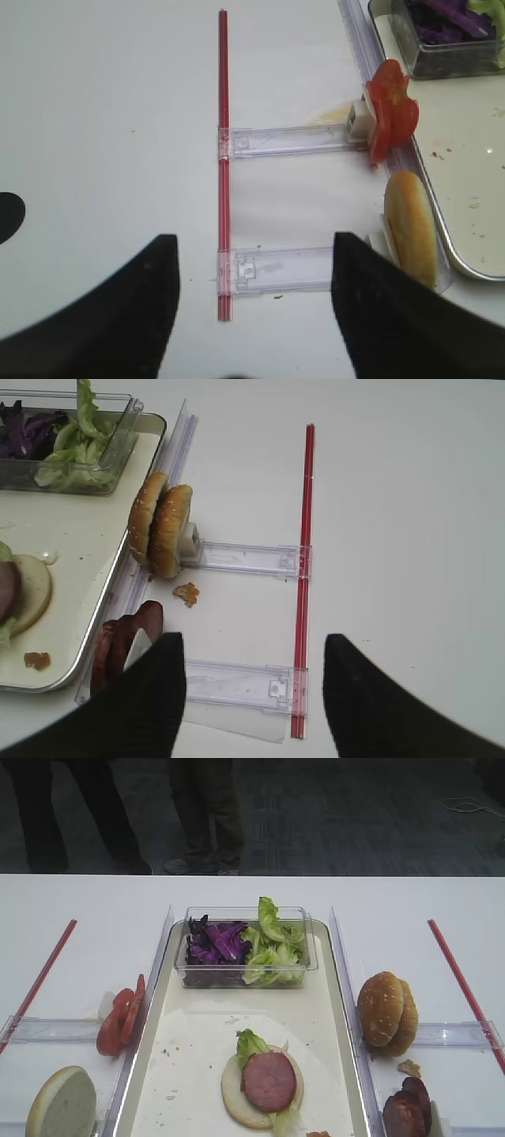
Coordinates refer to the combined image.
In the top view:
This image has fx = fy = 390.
Input: How far does the hand have to reach forward to get level with the red strip @ (x=224, y=157), in cm? Answer in JSON.
Output: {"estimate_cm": 27}
Input: How far do I shift left or right to line up with the red strip @ (x=224, y=157), in cm? Answer in JSON. Use signs: + is right.
Output: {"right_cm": -3}
